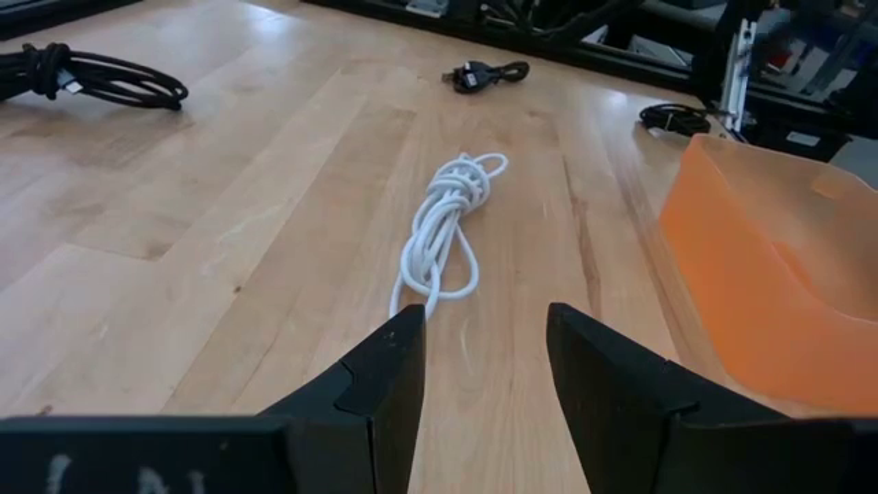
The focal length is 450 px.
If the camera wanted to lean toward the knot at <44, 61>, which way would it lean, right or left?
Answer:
left
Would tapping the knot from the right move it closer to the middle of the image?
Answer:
no
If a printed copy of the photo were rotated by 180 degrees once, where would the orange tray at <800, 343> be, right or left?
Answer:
left
